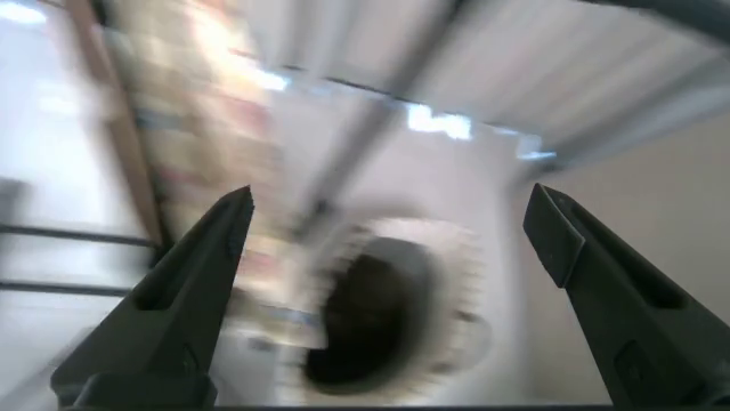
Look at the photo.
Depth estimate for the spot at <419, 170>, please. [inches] Close to 57.1 inches.
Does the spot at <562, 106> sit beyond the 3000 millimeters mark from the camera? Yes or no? No.
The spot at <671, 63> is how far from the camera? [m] That's 1.167 meters.
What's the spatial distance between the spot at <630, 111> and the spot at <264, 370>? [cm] Somewhere around 153.4 centimeters.
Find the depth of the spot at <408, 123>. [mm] Roughly 1496 millimeters from the viewpoint.
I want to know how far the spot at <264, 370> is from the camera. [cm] Maybe 107.2 centimeters.
